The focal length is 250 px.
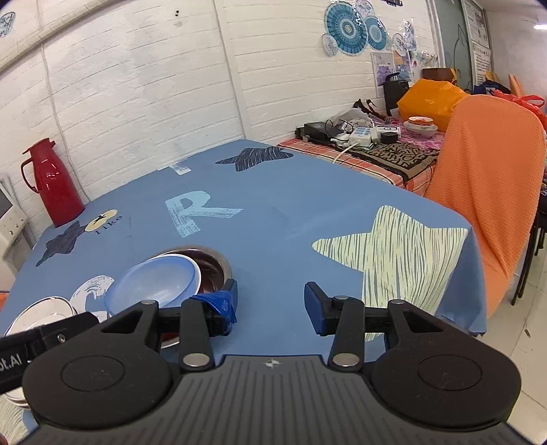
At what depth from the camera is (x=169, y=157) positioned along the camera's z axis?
878mm

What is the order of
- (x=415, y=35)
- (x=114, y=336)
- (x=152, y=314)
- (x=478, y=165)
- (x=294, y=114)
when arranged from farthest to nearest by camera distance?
(x=415, y=35), (x=294, y=114), (x=478, y=165), (x=152, y=314), (x=114, y=336)

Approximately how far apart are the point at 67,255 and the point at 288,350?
1.799ft

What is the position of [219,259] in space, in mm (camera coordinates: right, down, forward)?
(-58, 38, 270)

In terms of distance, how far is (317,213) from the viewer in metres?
0.393

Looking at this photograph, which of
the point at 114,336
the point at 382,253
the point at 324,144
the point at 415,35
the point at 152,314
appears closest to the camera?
the point at 114,336

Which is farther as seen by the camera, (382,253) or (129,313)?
(382,253)

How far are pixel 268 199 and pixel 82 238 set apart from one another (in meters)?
0.477

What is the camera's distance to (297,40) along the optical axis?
3.029 ft

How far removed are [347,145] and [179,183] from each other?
62.3 cm

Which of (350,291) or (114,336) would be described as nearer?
(114,336)

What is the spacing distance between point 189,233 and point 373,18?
1533 mm

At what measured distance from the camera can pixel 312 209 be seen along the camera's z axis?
0.406 m

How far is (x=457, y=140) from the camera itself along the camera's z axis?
0.613 m

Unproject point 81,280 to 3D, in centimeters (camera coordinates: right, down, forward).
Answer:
(-34.7, 10.1, 35.5)

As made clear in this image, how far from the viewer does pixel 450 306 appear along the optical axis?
35.6 cm

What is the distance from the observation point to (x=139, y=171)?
83.8 cm

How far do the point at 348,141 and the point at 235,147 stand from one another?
433mm

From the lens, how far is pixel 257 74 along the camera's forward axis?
2.995 feet

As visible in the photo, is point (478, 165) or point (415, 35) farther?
point (415, 35)

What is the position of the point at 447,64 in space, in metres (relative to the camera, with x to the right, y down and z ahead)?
(1.484, -1.370, 1.486)

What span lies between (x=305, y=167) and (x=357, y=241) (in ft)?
0.962

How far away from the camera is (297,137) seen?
43.26 inches
